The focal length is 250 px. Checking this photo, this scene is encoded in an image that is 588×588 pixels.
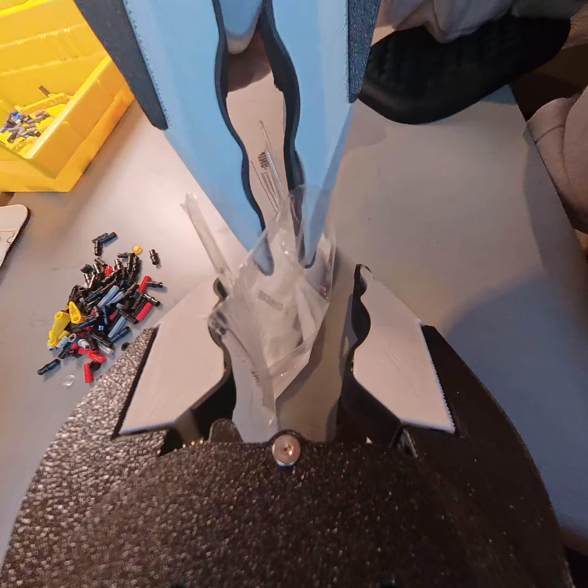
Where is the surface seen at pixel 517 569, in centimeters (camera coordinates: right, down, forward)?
(3.5, 4.3, 3.8)

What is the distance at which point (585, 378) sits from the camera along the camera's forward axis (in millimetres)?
128

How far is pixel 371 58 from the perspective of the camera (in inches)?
9.64

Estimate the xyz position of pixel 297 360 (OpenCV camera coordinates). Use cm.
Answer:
(0.2, 4.0, 14.9)

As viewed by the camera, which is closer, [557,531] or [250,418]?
[557,531]

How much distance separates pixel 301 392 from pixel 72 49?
0.520m

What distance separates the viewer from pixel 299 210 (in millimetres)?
100

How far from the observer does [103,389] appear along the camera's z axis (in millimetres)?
69

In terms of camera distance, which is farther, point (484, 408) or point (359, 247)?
point (359, 247)

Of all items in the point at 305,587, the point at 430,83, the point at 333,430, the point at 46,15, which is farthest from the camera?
the point at 46,15

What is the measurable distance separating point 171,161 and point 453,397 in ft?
1.110

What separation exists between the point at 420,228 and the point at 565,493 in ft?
0.524

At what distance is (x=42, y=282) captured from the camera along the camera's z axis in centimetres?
25.1

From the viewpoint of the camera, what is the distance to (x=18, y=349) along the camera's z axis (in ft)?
0.732

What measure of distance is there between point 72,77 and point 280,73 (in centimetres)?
48.0

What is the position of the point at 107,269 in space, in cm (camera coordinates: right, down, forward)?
(-17.2, -2.2, 22.7)

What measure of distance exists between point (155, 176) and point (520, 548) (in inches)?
14.04

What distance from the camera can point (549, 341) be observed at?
0.452ft

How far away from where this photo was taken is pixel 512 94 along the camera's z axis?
22.9 centimetres

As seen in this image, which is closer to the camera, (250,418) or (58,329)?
(250,418)

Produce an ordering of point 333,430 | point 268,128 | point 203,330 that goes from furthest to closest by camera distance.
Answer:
point 268,128 → point 333,430 → point 203,330

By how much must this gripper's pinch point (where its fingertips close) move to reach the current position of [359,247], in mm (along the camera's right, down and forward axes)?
(50, -21, 35)

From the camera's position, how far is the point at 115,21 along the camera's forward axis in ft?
0.227

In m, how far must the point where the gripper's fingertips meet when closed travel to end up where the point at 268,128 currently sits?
0.205

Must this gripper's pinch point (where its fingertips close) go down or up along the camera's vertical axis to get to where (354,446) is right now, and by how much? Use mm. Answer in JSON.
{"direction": "down", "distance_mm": 47}

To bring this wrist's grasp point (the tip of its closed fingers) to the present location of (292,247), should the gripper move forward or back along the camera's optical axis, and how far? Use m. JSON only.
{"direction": "back", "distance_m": 0.045}

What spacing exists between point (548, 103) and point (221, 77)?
0.236m
